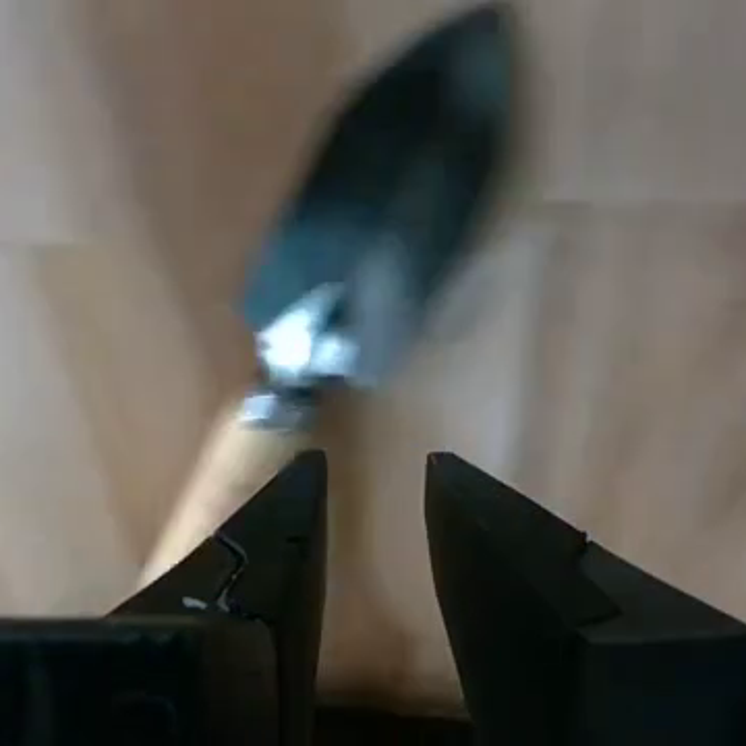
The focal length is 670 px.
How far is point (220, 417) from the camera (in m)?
0.156
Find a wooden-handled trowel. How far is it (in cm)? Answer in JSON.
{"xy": [374, 228], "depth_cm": 12.0}
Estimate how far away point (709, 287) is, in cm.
11.9
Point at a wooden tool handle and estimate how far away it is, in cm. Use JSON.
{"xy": [249, 448], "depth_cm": 15.0}
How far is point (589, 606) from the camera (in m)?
0.060
